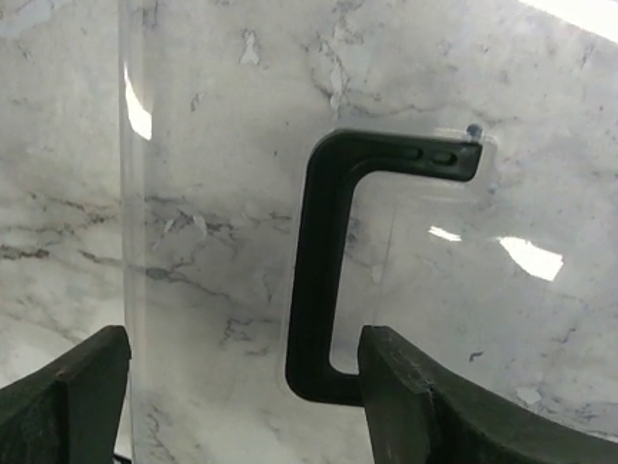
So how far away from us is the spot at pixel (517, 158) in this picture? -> about 16 centimetres
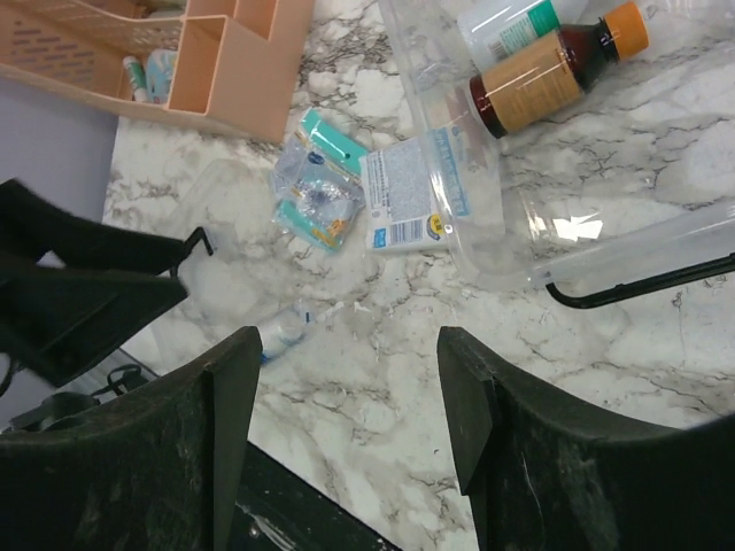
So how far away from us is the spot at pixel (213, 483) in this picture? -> about 10 centimetres
